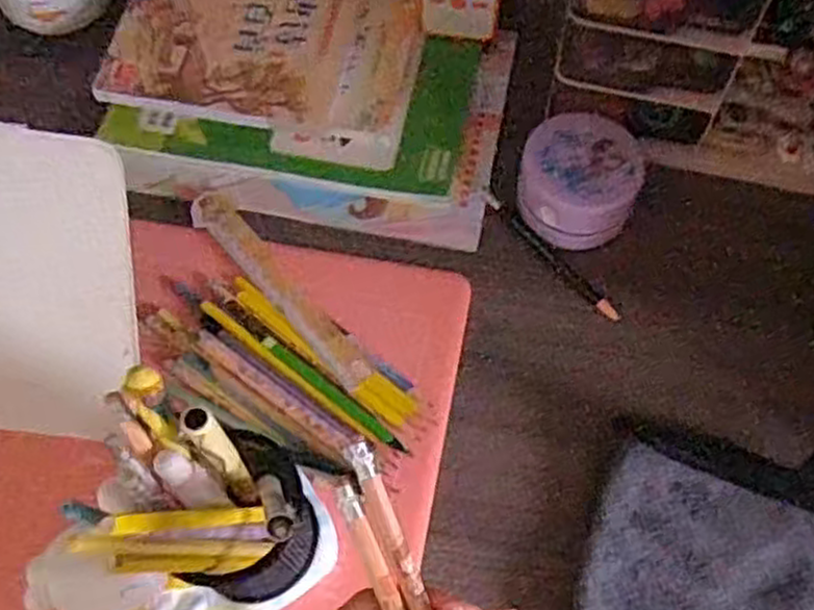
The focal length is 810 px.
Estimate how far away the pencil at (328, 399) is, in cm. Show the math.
Edge pixels: (263, 340), (403, 453)
Real span across the line of sight ≈ 11.2 cm
Span in the image = sqrt((403 - 263)^2 + (453 - 340)^2) = 180 px
Depth = focal length * real span / span in the image = 810 * 11.2 / 180 = 50.4 cm
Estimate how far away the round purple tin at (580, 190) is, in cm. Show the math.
Edge pixels: (580, 112), (580, 251)
Real span across the line of sight ≈ 9.7 cm
Span in the image = 251 - 112 = 139 px
Depth = focal length * real span / span in the image = 810 * 9.7 / 139 = 56.5 cm
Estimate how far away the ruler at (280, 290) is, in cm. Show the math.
Edge pixels: (199, 195), (367, 379)
Real span across the line of sight ≈ 16.9 cm
Span in the image = sqrt((367 - 199)^2 + (379 - 195)^2) = 249 px
Depth = focal length * real span / span in the image = 810 * 16.9 / 249 = 55.0 cm
